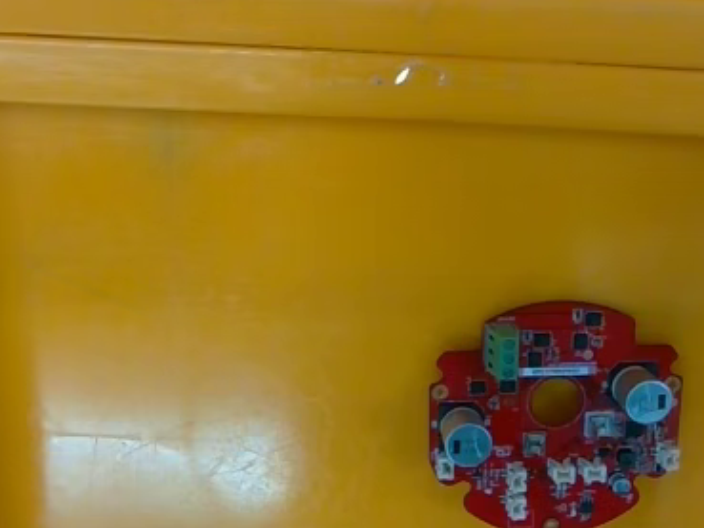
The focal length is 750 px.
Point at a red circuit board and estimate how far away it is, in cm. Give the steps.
Position in the image: (529, 473)
Opposite edges: (430, 418), (678, 418)
Apparent size = 678 - 430 = 248 px
Physical size: about 9.0 cm
Depth = focal length * physical size / apparent size = 750 * 9.0 / 248 = 27.2 cm
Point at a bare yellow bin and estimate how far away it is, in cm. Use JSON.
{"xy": [218, 75], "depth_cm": 17.0}
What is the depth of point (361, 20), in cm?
16.5
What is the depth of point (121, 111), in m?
0.23
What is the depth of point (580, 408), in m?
0.27
